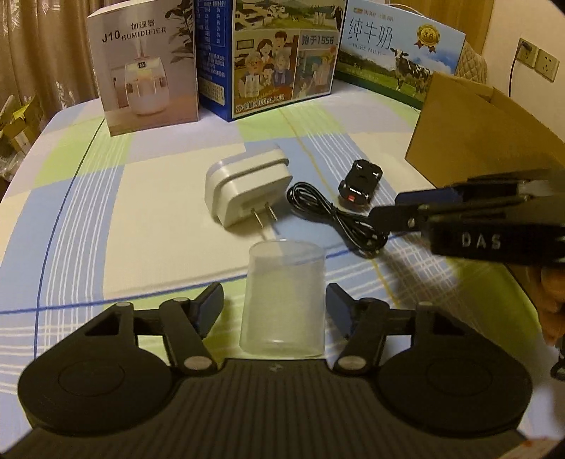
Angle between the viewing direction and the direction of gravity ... 40 deg
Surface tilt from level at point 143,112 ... 89 deg
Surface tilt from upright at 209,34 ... 1 deg
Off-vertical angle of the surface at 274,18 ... 1 deg
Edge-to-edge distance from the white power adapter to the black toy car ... 57 millimetres
